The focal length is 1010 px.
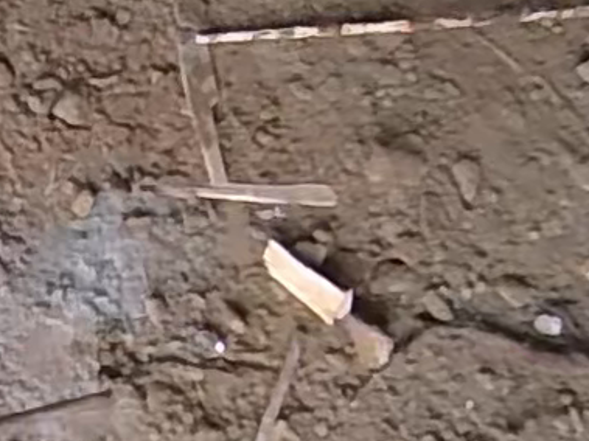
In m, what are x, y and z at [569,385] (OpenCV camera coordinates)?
(0.176, 0.106, 0.659)

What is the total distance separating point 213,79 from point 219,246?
0.401 ft

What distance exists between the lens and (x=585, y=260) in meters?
0.686

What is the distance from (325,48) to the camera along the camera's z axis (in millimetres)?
716

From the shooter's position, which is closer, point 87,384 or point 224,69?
point 87,384

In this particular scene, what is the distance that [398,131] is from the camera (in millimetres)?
698

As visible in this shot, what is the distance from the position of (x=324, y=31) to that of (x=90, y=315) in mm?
259

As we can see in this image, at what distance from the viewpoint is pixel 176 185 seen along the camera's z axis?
27.05 inches

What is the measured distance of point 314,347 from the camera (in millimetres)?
657

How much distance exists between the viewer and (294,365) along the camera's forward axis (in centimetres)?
65.3

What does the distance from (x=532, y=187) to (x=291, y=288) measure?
0.182 m

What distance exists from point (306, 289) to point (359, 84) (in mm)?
158

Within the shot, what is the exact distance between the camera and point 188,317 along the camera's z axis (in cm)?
65.9

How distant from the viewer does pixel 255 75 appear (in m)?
0.711

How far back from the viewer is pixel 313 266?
65.7 centimetres

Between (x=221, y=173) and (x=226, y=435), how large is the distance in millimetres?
177

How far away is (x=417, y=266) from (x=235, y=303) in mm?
123

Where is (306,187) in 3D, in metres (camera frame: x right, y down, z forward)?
(0.008, -0.023, 0.688)

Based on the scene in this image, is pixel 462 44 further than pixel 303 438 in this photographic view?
Yes

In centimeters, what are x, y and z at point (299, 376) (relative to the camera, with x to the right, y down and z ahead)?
(0.3, 10.0, 65.0)
